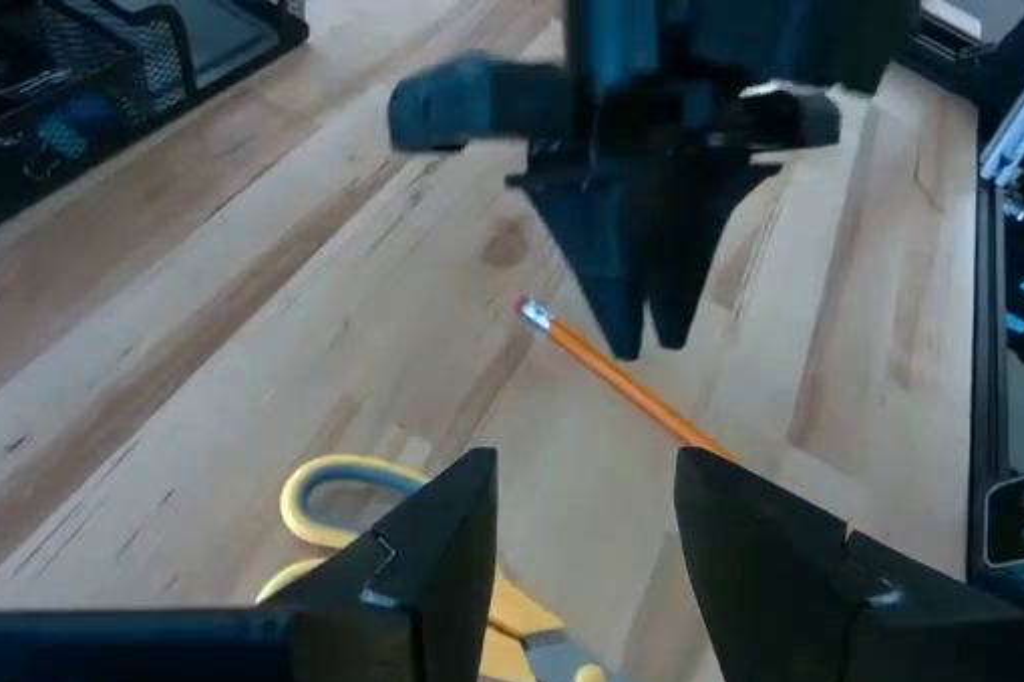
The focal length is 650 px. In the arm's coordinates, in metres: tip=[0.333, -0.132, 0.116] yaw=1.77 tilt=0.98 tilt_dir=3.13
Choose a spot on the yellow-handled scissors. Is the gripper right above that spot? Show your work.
Yellow-handled scissors: pixel (532, 660)
Where the gripper would land: (448, 650)
Offset right in the image: about 0.027 m
Offset up in the image: about -0.004 m
Image right, in the arm's axes = (cos(yaw), sin(yaw)) = (cos(1.77), sin(1.77)) = (-0.198, 0.980)
Image up, in the arm's axes = (-sin(yaw), cos(yaw)) = (-0.980, -0.198)
Move = offset right * image right + offset up * image up = 0.027 * (-0.198, 0.980) + (-0.004) * (-0.980, -0.198) = (-0.001, 0.027) m
Goal = tip + move = (0.333, -0.132) + (-0.001, 0.027) = (0.332, -0.105) m
Length of the move = sqrt((-0.001)^2 + 0.027^2) = 0.027 m
Lined up (within 0.02 m)? 0.027 >= 0.02, so no
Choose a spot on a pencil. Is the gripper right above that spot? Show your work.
Pencil: pixel (538, 314)
Where the gripper would land: (448, 650)
Offset right in the image: about 0.028 m
Offset up in the image: about 0.144 m
Image right, in the arm's axes = (cos(yaw), sin(yaw)) = (cos(1.77), sin(1.77)) = (-0.198, 0.980)
Image up, in the arm's axes = (-sin(yaw), cos(yaw)) = (-0.980, -0.198)
Move = offset right * image right + offset up * image up = 0.028 * (-0.198, 0.980) + 0.144 * (-0.980, -0.198) = (-0.147, -0.001) m
Goal = tip + move = (0.333, -0.132) + (-0.147, -0.001) = (0.186, -0.133) m
Length of the move = sqrt((-0.147)^2 + (-0.001)^2) = 0.147 m
Lined up (within 0.02 m)? 0.147 >= 0.02, so no
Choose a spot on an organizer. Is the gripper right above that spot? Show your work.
Organizer: pixel (139, 77)
Where the gripper would land: (448, 650)
Offset right in the image: about -0.157 m
Offset up in the image: about 0.211 m
Image right, in the arm's axes = (cos(yaw), sin(yaw)) = (cos(1.77), sin(1.77)) = (-0.198, 0.980)
Image up, in the arm's axes = (-sin(yaw), cos(yaw)) = (-0.980, -0.198)
Move = offset right * image right + offset up * image up = -0.157 * (-0.198, 0.980) + 0.211 * (-0.980, -0.198) = (-0.176, -0.196) m
Goal = tip + move = (0.333, -0.132) + (-0.176, -0.196) = (0.157, -0.328) m
Length of the move = sqrt((-0.176)^2 + (-0.196)^2) = 0.263 m
Lined up (within 0.02 m)? 0.263 >= 0.02, so no
